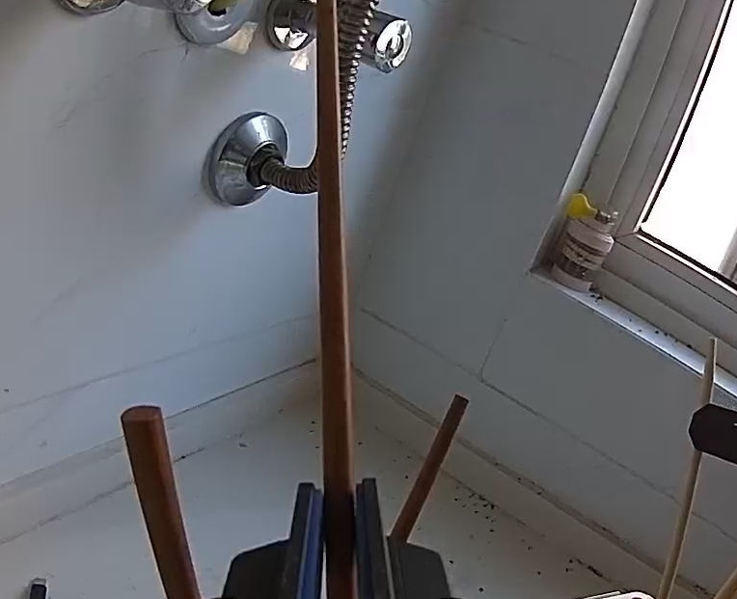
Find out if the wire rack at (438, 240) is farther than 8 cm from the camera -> not in view
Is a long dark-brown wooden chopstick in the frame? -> yes
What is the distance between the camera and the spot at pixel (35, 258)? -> 27.3 cm
